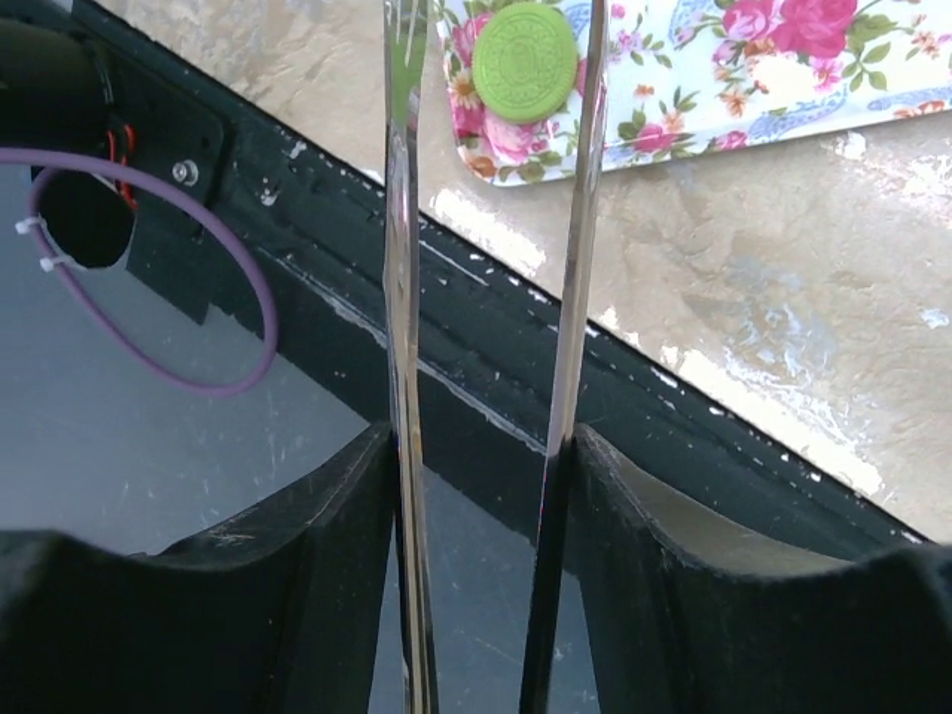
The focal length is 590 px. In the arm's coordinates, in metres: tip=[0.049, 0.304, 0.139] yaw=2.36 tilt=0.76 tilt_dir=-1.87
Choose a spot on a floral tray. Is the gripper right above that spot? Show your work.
Floral tray: at (708, 75)
Where the gripper would land: (600, 350)
Offset right in the picture: about 0.039 m
Offset up in the picture: about 0.109 m
Picture right, in the arm's axes = (cos(yaw), sin(yaw)) = (cos(2.36), sin(2.36)) = (-0.710, 0.704)
Picture up, in the arm's axes = (-sin(yaw), cos(yaw)) = (-0.704, -0.710)
Move = offset right * picture right + offset up * picture up = 0.039 * (-0.710, 0.704) + 0.109 * (-0.704, -0.710) = (-0.104, -0.050) m
Goal = tip + move = (0.049, 0.304) + (-0.104, -0.050) = (-0.055, 0.254) m
Distance to move = sqrt((-0.104)^2 + (-0.050)^2) = 0.115 m
Lined up (within 0.02 m)? 0.115 >= 0.02, so no
